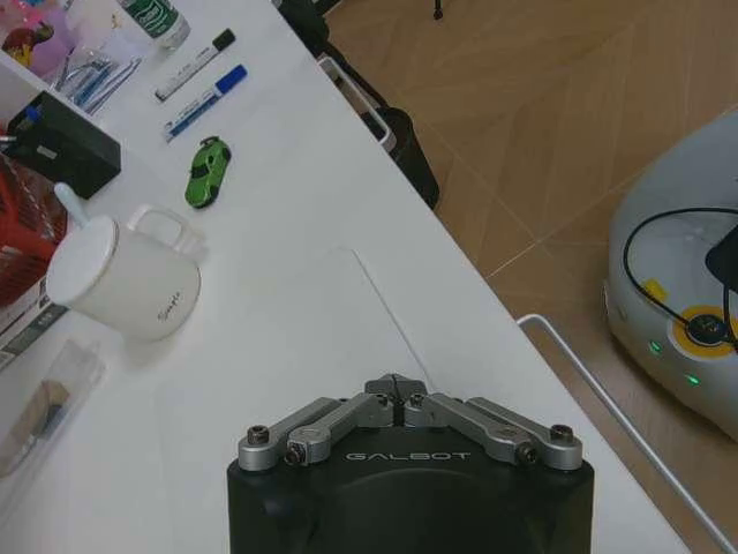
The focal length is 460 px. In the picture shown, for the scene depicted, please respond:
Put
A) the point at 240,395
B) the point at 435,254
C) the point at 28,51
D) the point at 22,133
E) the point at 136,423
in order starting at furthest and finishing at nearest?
the point at 28,51 > the point at 22,133 > the point at 136,423 > the point at 240,395 > the point at 435,254

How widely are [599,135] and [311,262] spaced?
41.11 inches

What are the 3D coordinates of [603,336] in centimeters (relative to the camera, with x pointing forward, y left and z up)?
(90.0, -46.4, -10.9)

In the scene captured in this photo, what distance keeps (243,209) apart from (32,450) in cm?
31.1

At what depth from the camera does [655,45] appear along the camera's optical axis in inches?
47.26

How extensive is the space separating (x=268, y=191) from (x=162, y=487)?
0.27m

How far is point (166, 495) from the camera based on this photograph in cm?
33.9

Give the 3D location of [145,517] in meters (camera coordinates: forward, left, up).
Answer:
(0.341, 0.172, -0.180)

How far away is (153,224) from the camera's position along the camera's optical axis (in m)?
0.49

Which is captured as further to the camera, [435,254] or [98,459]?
[98,459]

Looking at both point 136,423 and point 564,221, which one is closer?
point 136,423

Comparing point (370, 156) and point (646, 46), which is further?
point (646, 46)

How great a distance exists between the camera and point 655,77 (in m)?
1.15

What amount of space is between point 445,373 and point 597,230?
883 mm

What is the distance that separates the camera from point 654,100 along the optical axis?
1117mm

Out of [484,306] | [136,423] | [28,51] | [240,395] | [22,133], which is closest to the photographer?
[484,306]

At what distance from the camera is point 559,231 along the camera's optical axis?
41.41 inches

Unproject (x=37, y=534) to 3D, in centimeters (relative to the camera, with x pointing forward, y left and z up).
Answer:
(39.1, 29.2, -22.1)

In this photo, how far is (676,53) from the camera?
1162mm

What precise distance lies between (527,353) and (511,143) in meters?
1.12

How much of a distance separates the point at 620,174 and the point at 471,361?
985 millimetres

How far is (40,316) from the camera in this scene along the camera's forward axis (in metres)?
0.51

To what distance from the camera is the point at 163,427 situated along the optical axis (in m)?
0.37
